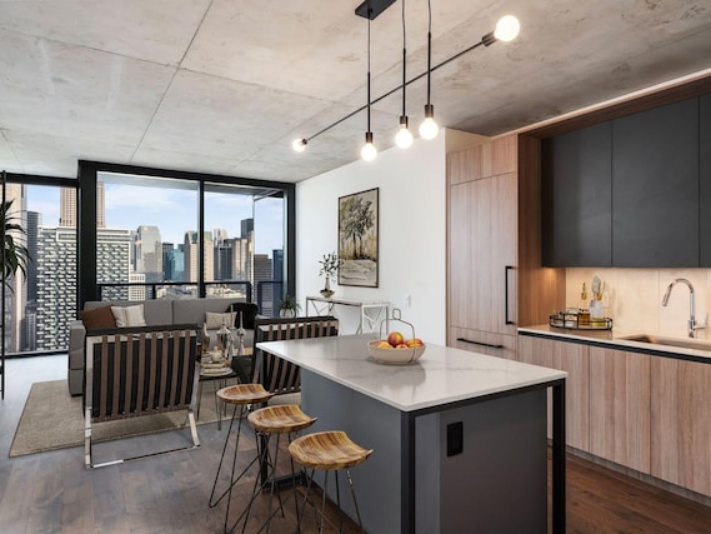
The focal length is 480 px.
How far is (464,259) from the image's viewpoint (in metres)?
4.19

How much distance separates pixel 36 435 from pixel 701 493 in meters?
4.41

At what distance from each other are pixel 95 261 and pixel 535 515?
588 centimetres

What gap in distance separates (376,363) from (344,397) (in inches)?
12.9

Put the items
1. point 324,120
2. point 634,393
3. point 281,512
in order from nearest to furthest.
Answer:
point 281,512, point 634,393, point 324,120

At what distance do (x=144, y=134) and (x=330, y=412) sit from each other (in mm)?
3616

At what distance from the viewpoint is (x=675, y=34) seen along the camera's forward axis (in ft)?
8.69

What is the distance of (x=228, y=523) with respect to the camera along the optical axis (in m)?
2.44

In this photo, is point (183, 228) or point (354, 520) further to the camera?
point (183, 228)

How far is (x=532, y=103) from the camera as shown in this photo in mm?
3822

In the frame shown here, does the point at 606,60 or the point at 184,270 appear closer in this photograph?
the point at 606,60

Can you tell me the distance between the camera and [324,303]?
6.60 metres

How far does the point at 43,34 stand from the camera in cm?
279

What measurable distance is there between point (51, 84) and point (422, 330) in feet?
12.0

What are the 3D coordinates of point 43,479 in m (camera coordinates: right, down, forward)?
(-1.89, 1.29, 2.95)

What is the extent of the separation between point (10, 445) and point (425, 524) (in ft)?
10.4

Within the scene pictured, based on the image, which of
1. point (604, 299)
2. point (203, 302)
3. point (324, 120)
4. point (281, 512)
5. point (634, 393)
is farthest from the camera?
point (203, 302)

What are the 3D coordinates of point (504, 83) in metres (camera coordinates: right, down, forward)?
(1.07, -1.32, 3.43)

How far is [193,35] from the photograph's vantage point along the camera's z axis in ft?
9.15

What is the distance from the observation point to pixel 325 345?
9.10 feet

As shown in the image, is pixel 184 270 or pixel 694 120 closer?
pixel 694 120

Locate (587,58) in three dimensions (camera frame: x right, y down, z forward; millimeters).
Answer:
(1453, -1304, 2978)

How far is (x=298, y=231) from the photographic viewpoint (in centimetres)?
741
